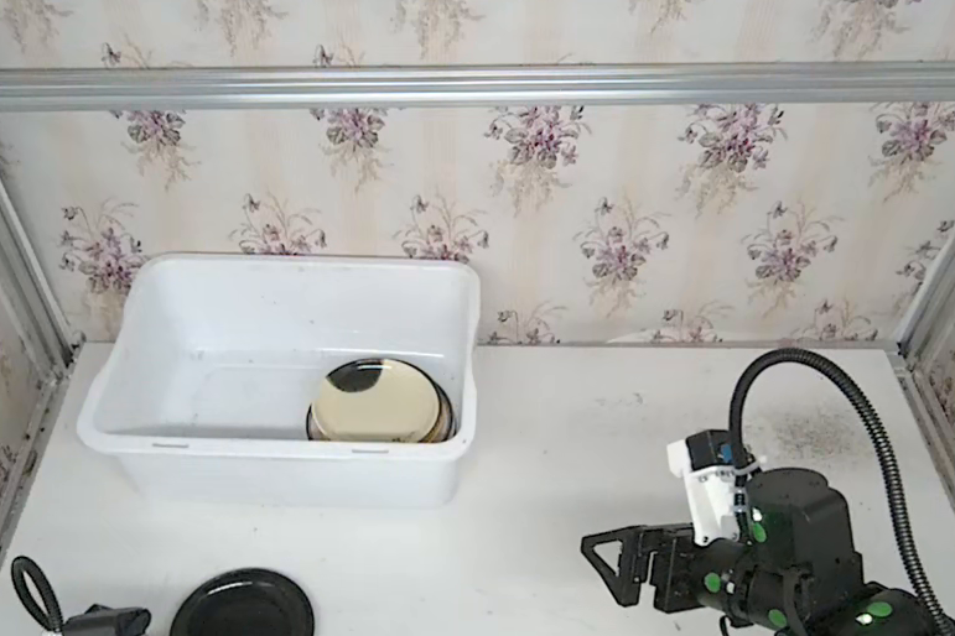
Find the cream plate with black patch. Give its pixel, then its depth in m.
(364, 401), 1.103 m
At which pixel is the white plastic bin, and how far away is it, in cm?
(200, 392), 119.0 cm
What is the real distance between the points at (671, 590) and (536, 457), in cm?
41.3
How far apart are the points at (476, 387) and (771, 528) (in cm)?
42.9
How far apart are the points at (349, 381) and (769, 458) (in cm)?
52.8
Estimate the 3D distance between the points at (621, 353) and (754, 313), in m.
0.195
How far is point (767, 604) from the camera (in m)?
0.673
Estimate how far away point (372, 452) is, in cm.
93.4
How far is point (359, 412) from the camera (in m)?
1.086
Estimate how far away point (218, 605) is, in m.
0.960
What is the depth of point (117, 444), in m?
0.943
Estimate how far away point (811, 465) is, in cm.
112.3
